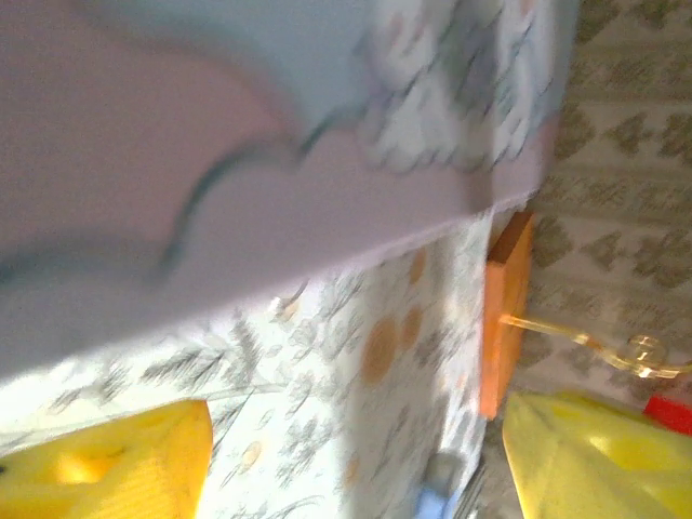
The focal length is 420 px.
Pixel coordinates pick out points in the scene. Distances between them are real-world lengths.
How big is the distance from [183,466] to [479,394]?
455 millimetres

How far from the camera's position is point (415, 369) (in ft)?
0.93

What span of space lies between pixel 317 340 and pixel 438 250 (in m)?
0.13

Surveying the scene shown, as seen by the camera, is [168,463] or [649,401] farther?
[649,401]

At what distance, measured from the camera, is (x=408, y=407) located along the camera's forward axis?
11.19 inches

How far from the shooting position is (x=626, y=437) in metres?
0.07

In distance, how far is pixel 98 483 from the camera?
6.2cm

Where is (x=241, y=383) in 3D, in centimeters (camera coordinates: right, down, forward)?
(-3.6, 4.1, 14.0)

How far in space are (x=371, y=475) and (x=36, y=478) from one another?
0.22 metres

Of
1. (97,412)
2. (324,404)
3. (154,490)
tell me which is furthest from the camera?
(324,404)

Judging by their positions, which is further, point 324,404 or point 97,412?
point 324,404

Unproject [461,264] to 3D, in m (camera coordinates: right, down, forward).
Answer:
(0.087, 0.003, 0.328)

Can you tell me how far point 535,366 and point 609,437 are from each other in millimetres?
541

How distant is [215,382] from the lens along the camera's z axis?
0.425 feet

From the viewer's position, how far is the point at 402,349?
255 millimetres

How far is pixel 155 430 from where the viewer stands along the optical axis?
0.247 ft

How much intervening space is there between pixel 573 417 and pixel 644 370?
1.332 feet

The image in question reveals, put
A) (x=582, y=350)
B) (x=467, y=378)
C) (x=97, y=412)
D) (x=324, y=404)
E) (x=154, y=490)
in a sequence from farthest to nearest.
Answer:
1. (x=582, y=350)
2. (x=467, y=378)
3. (x=324, y=404)
4. (x=97, y=412)
5. (x=154, y=490)

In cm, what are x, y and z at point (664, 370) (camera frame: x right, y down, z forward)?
(29.5, 10.3, 39.0)

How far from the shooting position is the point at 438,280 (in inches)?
11.40

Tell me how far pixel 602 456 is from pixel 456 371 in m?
0.33

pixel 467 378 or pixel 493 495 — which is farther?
pixel 493 495

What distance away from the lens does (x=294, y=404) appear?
0.17 metres
